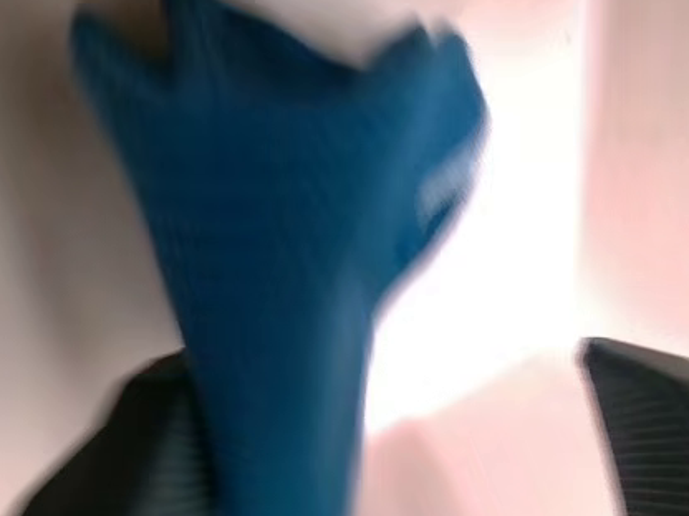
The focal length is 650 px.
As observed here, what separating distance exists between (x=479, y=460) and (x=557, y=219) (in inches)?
3.23

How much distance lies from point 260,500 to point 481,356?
5.63 inches

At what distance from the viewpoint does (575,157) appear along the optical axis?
0.204 m

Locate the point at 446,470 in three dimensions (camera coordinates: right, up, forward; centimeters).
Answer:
(2.9, -6.2, 18.4)

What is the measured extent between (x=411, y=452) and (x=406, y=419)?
0.040 feet

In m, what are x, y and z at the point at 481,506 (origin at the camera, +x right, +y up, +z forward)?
(0.037, -0.068, 0.172)

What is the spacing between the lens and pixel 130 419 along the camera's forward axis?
6.8cm

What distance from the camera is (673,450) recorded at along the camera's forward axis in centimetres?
7.4

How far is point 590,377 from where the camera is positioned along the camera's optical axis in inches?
4.12

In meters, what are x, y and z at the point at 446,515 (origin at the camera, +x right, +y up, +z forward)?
(0.027, -0.070, 0.171)

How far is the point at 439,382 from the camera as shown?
20.6 cm

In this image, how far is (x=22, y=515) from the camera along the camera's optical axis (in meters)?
0.065

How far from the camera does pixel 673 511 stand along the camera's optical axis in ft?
0.244

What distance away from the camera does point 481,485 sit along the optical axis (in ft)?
0.585

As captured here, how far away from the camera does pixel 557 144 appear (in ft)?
0.649

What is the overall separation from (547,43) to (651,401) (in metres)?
0.127

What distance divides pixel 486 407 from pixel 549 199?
6.9 centimetres
